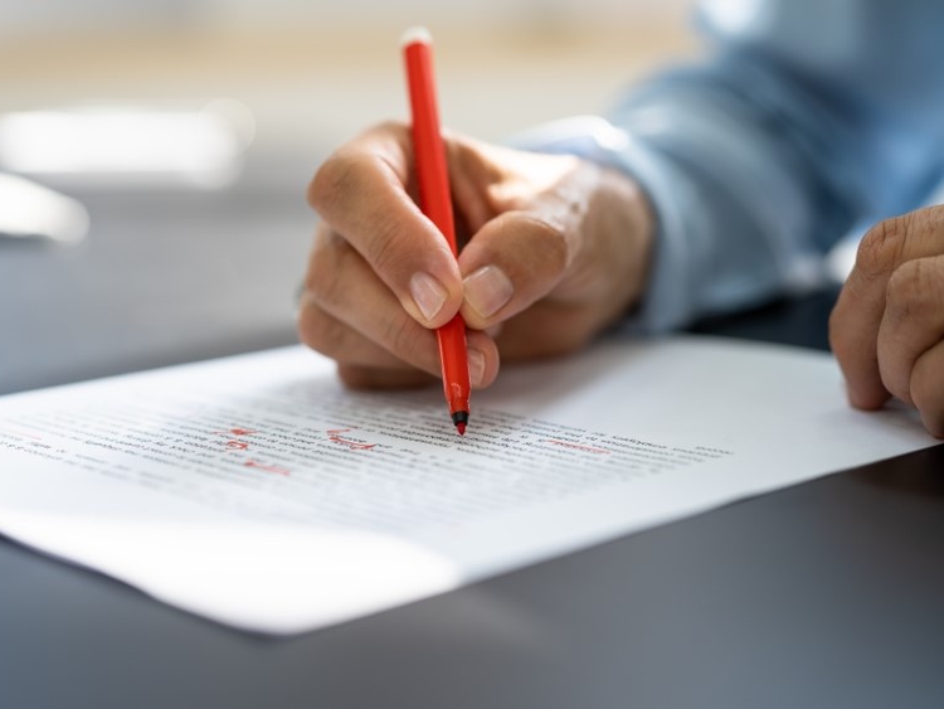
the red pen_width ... 1.0 centimetres.
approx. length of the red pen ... 13.8 centimetres.
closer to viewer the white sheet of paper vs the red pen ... The white sheet of paper.
